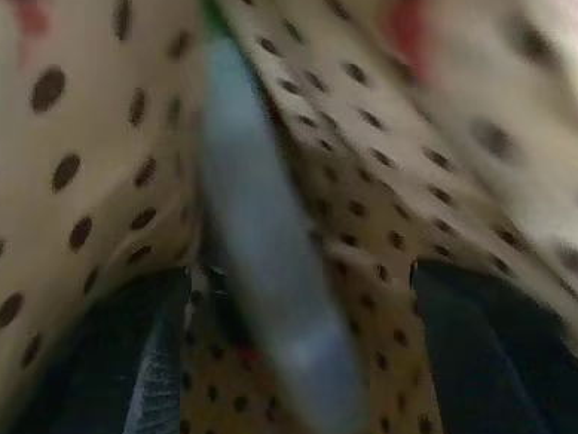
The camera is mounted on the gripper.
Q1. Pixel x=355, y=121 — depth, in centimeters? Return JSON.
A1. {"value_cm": 9.3}

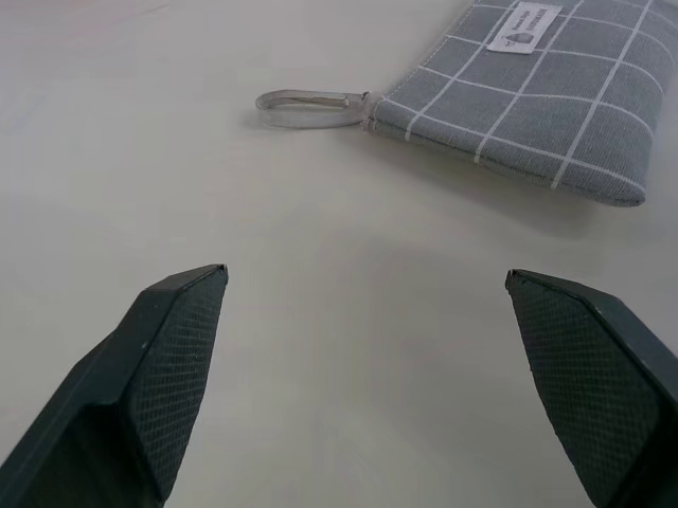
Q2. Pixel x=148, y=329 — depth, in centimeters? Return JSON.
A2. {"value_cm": 6.5}

